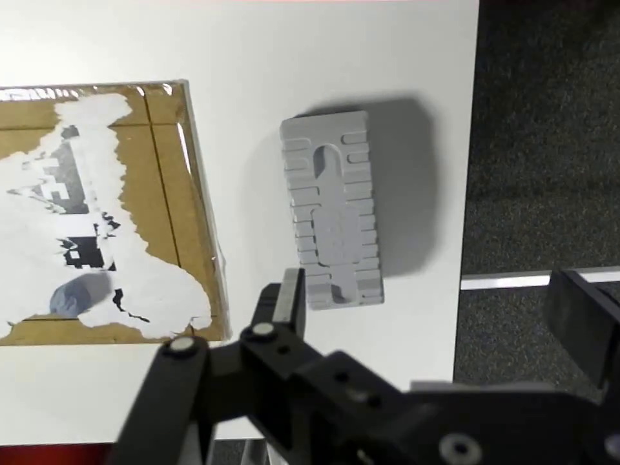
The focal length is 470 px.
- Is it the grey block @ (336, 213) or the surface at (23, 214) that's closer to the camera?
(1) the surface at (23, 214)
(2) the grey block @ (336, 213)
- (2)
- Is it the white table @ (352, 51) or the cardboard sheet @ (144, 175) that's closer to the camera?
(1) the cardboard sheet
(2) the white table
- (2)
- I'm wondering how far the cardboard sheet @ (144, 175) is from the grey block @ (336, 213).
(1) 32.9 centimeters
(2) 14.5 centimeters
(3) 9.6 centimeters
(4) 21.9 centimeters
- (2)
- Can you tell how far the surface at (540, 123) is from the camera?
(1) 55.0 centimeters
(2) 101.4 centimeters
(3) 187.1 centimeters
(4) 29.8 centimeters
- (2)
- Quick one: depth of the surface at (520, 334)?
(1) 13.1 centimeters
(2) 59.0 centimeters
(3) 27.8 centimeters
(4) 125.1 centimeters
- (4)
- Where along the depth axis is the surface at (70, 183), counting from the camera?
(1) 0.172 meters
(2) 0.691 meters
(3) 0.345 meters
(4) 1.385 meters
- (3)
